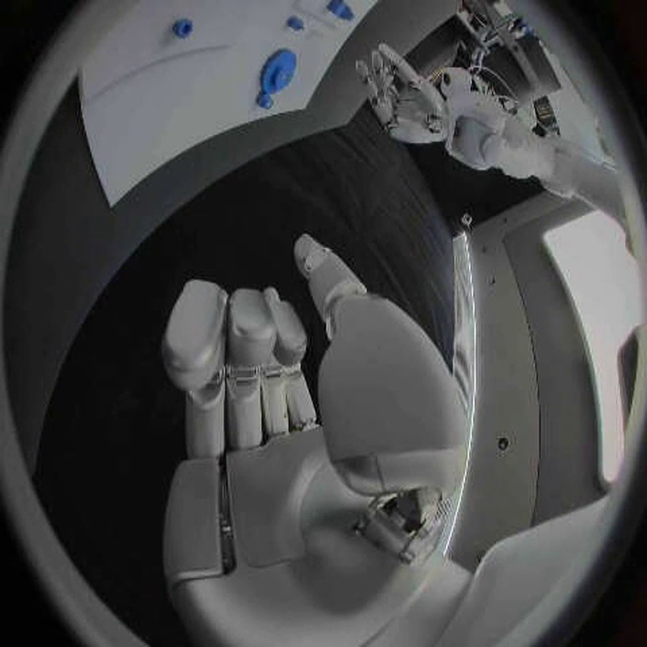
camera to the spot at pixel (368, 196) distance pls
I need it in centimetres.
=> 113.4cm
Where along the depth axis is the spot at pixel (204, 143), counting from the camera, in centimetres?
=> 17.1cm
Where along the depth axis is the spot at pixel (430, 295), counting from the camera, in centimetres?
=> 148.8cm
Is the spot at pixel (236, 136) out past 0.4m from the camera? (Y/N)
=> N
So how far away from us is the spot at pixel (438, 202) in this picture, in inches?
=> 92.4in
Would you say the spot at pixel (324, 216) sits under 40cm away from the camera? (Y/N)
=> N
